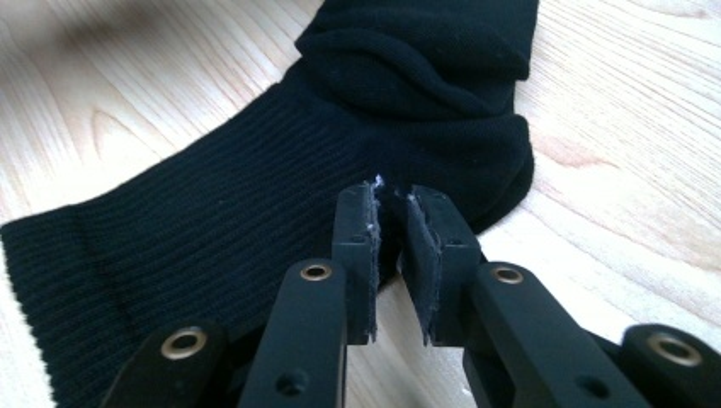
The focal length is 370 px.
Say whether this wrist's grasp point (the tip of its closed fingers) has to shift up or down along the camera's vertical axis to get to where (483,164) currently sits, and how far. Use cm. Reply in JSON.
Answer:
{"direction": "up", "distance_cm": 2.0}

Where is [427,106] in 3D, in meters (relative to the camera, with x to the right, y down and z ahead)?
(0.021, -0.030, 0.112)

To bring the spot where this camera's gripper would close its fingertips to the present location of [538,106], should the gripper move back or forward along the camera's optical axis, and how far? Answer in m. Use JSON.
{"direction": "forward", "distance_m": 0.028}

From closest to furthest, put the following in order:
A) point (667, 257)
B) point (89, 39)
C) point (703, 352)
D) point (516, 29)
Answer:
point (703, 352) < point (667, 257) < point (516, 29) < point (89, 39)

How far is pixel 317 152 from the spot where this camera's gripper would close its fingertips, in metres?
0.033

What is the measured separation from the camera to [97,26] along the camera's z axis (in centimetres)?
17.8

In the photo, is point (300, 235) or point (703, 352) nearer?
point (703, 352)

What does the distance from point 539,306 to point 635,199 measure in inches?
3.37

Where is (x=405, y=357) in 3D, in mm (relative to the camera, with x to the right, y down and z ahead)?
(13, 42, 102)

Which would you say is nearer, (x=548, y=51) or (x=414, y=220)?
(x=414, y=220)

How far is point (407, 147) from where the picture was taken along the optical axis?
0.367ft

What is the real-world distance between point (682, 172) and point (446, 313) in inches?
4.27

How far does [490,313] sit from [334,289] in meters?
0.028

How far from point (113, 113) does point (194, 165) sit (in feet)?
0.212

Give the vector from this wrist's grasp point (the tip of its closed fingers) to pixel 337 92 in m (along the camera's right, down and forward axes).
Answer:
(-0.016, -0.046, 0.011)

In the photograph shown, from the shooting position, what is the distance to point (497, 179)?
0.104 metres

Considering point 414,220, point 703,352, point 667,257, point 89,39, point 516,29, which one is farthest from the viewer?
point 89,39

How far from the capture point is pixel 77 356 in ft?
0.293

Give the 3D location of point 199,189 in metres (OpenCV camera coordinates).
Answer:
(-0.047, -0.005, 0.110)

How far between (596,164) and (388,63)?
0.080 metres

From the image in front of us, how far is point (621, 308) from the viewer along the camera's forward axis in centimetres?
10.5

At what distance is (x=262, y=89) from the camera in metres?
0.153

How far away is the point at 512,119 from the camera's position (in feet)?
0.348

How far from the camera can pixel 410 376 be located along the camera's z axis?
0.329 ft

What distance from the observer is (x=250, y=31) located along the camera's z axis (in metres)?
0.169

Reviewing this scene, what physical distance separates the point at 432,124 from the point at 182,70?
116 mm

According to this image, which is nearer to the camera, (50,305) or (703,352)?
(703,352)
